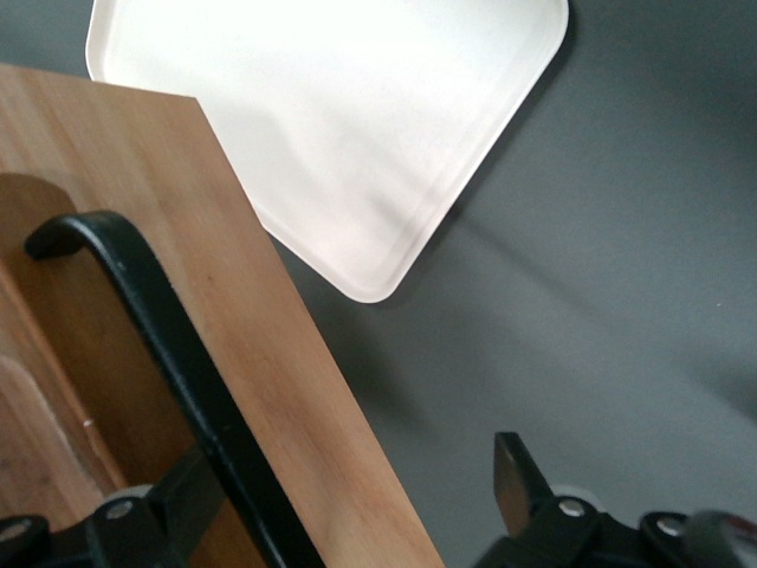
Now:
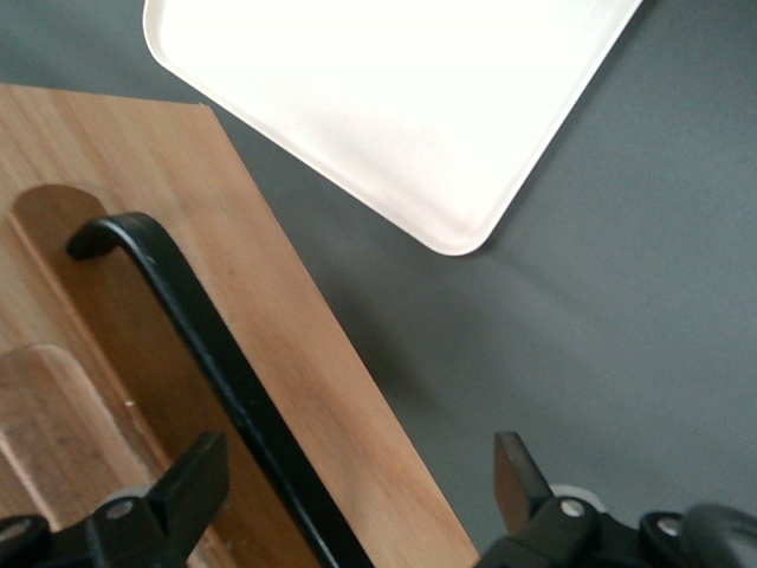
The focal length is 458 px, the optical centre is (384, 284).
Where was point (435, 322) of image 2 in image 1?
[349, 362]
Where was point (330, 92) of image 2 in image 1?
[259, 139]
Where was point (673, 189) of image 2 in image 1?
[557, 263]
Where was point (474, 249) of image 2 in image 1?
[383, 299]
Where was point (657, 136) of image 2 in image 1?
[543, 214]
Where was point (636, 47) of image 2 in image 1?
[527, 133]
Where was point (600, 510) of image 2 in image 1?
on the gripper
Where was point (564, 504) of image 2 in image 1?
on the gripper
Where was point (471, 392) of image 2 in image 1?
[380, 429]
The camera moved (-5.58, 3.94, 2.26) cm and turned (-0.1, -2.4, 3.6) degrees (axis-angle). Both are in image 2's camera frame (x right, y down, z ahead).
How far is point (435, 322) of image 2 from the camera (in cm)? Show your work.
Same point in image 1: (349, 362)
Lens distortion: small
Without the rotation = (349, 362) rotated by (0.1, 2.4, -3.6) degrees = (373, 362)
Parallax in x = 373 - 435 = -62 px
Pixels from centre = 373 - 384 = -11 px
Depth = (focal length * move right - pixels from centre * move ahead) / parallax = (458 * (-5.58) - (-11) * 2.26) / (-62) = (-2555.64 - (-24.86)) / (-62) = -2530.78 / (-62) = 40.8 cm
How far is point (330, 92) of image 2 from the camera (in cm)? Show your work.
Same point in image 1: (259, 139)
Lens distortion: small
Without the rotation = (259, 139) rotated by (0.1, 2.4, -3.6) degrees = (271, 147)
Parallax in x = 271 - 330 = -59 px
Pixels from centre = 271 - 384 = -113 px
Depth = (focal length * move right - pixels from centre * move ahead) / parallax = (458 * (-5.58) - (-113) * 2.26) / (-59) = (-2555.64 - (-255.38)) / (-59) = -2300.26 / (-59) = 39.0 cm
